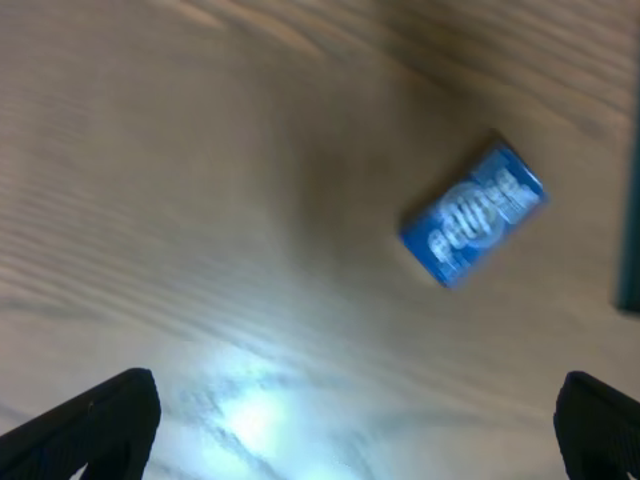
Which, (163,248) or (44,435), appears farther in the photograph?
(163,248)

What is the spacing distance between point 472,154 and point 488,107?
30 millimetres

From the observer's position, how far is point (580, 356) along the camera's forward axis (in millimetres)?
248

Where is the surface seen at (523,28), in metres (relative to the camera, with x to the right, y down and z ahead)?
(0.125, -0.130, 0.255)

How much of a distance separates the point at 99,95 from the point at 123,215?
0.071 meters

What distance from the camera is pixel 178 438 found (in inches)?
9.84

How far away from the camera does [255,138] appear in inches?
10.04

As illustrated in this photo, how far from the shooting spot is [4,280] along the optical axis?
0.254 meters

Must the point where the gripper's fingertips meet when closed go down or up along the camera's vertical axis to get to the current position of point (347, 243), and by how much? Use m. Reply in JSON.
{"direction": "up", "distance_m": 0.032}

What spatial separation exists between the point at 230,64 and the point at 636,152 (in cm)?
25.2

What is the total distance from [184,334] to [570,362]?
0.746 feet

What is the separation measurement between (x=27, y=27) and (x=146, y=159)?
10.1cm

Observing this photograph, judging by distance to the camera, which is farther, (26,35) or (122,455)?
(26,35)

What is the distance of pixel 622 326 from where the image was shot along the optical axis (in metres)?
0.248

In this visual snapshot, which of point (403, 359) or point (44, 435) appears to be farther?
point (403, 359)

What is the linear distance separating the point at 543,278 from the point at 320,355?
14.0 centimetres

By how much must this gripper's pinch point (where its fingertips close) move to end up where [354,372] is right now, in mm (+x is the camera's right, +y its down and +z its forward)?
(13, 43, 155)

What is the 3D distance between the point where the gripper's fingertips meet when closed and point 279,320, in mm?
159

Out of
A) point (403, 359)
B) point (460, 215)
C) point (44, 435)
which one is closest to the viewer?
point (44, 435)

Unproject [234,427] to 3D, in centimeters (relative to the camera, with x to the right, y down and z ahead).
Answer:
(-4.8, 10.7, 25.0)

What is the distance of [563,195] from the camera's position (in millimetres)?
251

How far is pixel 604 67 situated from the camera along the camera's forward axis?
0.254 metres

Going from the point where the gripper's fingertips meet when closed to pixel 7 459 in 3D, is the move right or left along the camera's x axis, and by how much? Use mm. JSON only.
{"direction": "left", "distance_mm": 50}

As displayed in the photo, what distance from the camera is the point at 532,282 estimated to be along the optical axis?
25.0 centimetres

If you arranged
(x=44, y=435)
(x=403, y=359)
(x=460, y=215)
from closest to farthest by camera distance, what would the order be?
1. (x=44, y=435)
2. (x=460, y=215)
3. (x=403, y=359)

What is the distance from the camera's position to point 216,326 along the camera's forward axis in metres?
0.252

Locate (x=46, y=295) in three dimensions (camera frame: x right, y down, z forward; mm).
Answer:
(-153, 31, 253)
